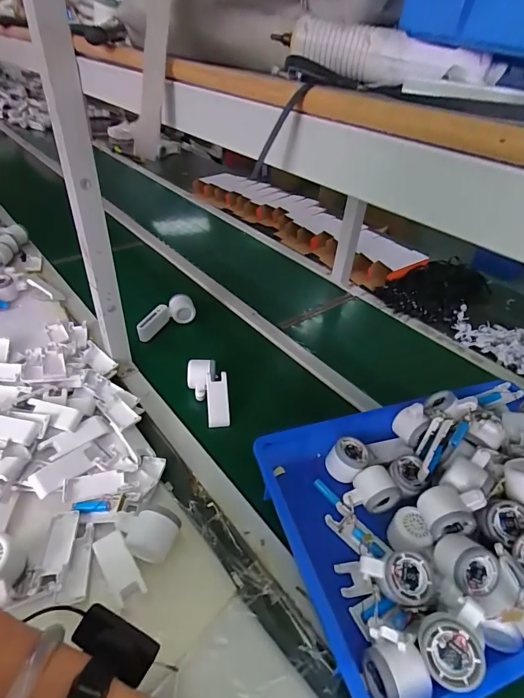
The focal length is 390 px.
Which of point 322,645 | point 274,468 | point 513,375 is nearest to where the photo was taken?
point 322,645

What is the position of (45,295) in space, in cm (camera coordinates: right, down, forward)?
(-52.9, -13.0, 95.2)

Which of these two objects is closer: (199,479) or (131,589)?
(131,589)

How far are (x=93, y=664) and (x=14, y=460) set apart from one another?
0.376 metres

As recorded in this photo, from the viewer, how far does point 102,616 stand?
1.108 feet

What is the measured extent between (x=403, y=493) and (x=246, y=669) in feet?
1.025

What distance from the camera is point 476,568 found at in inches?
18.43

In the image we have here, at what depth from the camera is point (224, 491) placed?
2.073ft

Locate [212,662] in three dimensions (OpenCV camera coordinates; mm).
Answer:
(-56, 356, 442)

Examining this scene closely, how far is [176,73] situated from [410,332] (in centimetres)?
82.4

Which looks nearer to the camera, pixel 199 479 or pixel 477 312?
pixel 199 479

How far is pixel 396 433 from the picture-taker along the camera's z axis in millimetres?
679

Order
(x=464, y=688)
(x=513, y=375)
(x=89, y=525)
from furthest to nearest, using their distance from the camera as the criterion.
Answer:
(x=513, y=375)
(x=89, y=525)
(x=464, y=688)

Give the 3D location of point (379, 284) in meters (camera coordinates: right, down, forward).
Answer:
(0.344, -0.190, 1.139)

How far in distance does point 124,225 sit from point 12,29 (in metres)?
0.700

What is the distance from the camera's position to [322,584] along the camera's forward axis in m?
0.518

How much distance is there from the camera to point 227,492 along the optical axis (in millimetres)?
630

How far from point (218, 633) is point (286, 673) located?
0.291ft

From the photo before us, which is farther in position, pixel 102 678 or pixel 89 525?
pixel 89 525

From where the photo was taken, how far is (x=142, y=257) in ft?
4.175

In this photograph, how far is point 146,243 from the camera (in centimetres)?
126.8

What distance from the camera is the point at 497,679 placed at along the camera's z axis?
0.404 m
